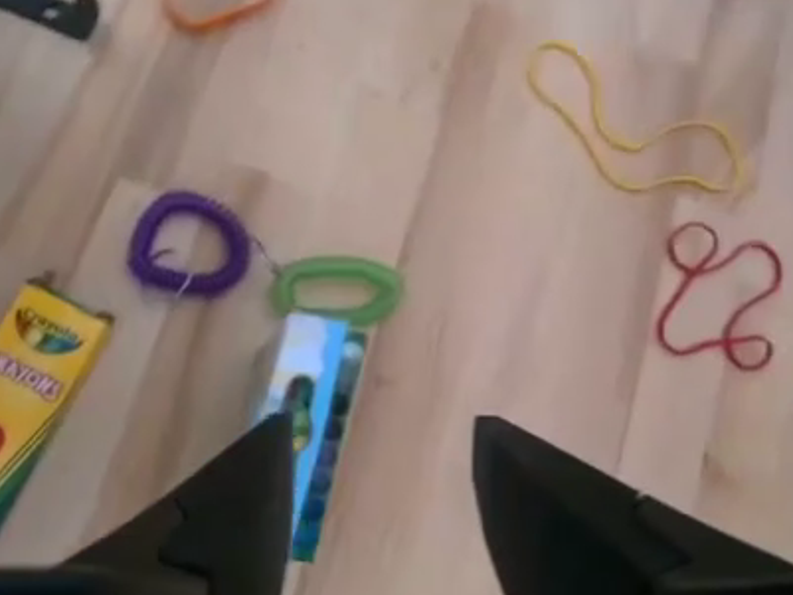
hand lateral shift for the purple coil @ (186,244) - 0.075 meters left
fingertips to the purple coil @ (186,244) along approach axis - 0.189 meters
